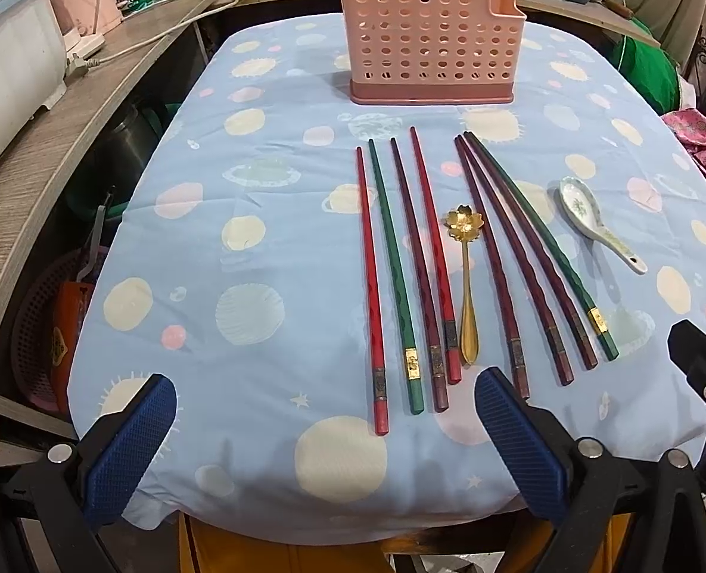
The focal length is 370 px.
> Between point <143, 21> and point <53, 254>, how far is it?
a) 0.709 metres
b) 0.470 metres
b) 0.470 metres
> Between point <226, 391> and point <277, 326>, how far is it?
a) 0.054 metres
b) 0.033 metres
a) 0.054 metres
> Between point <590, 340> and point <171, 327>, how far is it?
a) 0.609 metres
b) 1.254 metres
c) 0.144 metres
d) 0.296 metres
d) 0.296 metres
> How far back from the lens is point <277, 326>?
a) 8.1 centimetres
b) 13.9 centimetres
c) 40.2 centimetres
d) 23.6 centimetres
d) 23.6 centimetres
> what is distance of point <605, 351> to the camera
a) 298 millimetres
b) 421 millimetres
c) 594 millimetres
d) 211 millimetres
d) 211 millimetres
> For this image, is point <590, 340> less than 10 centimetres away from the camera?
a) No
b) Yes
a) No
